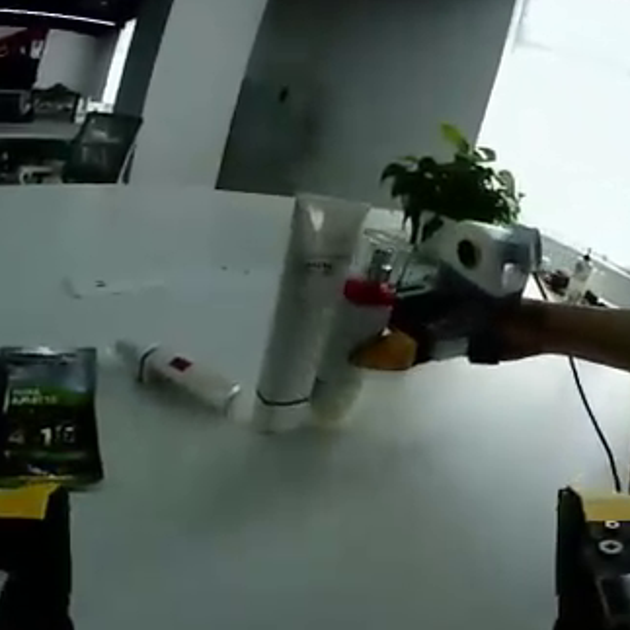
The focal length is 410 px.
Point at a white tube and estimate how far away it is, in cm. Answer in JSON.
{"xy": [328, 225], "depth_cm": 25.6}
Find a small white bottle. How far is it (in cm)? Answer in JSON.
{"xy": [155, 361], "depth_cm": 31.5}
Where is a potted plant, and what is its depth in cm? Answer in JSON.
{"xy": [435, 192], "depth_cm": 97.7}
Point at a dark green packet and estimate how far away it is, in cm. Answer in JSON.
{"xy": [24, 424], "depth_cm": 23.0}
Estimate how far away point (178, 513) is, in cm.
22.1
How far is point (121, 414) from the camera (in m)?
0.28
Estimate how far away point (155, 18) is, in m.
2.22
